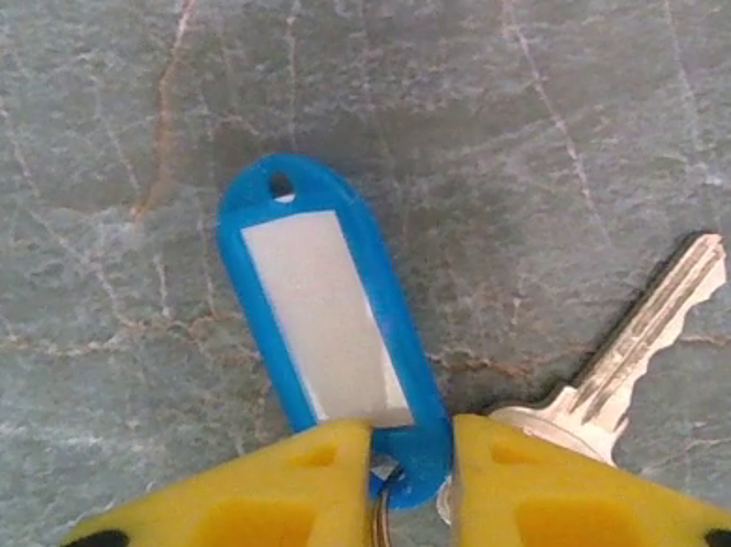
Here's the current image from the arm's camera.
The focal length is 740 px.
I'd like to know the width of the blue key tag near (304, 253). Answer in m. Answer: 0.02
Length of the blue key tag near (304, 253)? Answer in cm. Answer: 5
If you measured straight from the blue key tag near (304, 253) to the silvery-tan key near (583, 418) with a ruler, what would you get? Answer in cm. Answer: 5
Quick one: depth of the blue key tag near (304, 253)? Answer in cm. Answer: 9
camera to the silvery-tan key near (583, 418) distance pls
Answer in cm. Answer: 10
